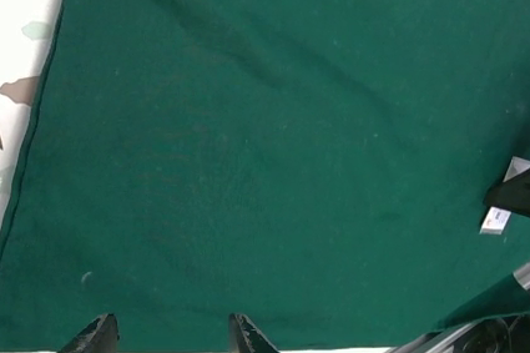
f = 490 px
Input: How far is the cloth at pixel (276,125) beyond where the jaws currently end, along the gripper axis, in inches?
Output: approximately 5.5 in
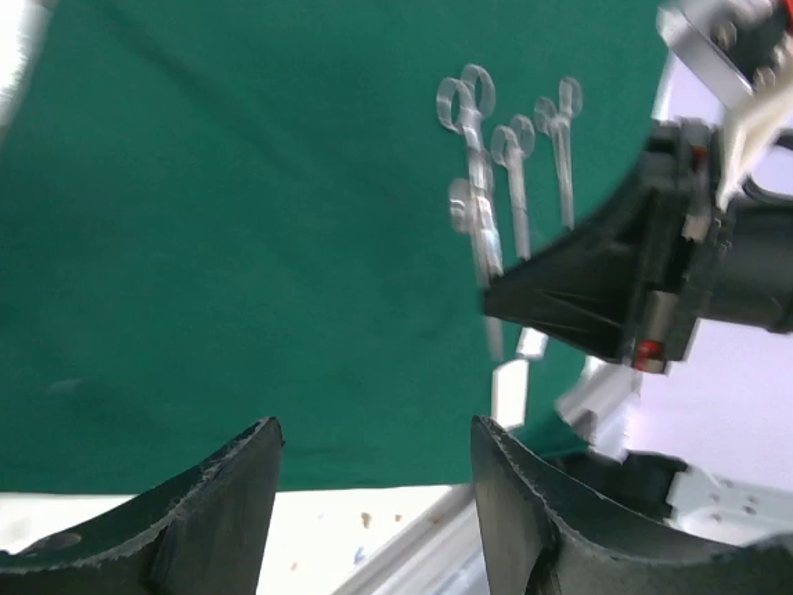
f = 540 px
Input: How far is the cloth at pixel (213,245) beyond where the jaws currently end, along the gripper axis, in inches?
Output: approximately 4.1 in
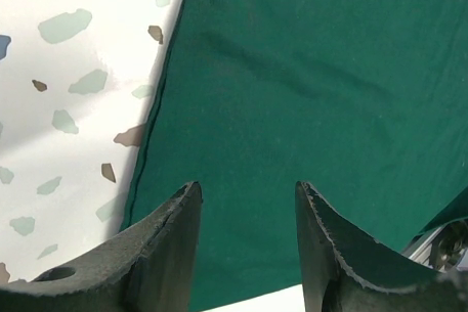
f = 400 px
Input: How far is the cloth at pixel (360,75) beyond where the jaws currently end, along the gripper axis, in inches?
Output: approximately 5.7 in
